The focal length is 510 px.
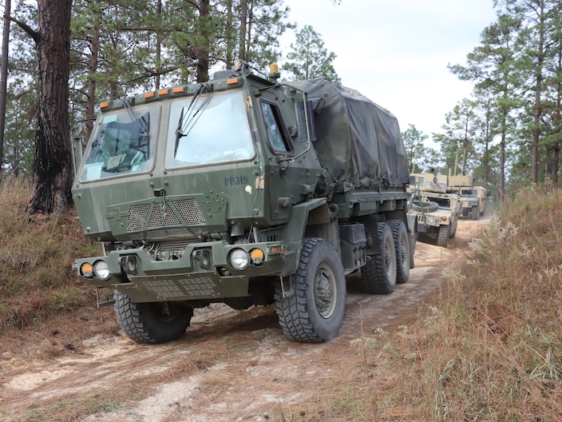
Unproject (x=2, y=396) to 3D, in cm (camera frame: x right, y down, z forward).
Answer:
(-234, 155, 434)

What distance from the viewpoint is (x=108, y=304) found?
5630mm

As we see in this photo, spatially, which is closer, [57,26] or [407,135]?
[57,26]

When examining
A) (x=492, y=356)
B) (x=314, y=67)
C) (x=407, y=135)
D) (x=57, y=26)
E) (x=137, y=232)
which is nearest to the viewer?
(x=492, y=356)

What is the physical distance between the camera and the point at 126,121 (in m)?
5.41

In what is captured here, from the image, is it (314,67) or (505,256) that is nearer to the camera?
(505,256)

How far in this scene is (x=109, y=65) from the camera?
12.7 meters

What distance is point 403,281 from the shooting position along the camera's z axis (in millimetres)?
9348

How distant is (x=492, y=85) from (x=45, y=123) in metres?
30.0

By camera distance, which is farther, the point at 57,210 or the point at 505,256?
the point at 57,210

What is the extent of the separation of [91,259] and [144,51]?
24.9 feet

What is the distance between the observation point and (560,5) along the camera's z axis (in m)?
23.4

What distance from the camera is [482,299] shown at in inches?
197

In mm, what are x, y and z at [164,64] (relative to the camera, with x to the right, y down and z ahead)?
(-2631, -3299, 11606)

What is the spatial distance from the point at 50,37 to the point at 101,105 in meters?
3.64

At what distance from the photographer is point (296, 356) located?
5.00 meters

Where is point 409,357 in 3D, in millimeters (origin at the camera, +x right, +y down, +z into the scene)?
(930, 1056, 3667)

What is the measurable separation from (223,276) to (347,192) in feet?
8.49

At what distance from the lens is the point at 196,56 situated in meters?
11.5

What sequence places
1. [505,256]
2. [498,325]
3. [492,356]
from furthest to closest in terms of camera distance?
1. [505,256]
2. [498,325]
3. [492,356]

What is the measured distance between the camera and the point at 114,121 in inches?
216

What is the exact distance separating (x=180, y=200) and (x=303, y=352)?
6.38 ft

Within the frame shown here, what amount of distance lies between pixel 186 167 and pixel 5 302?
3164 mm
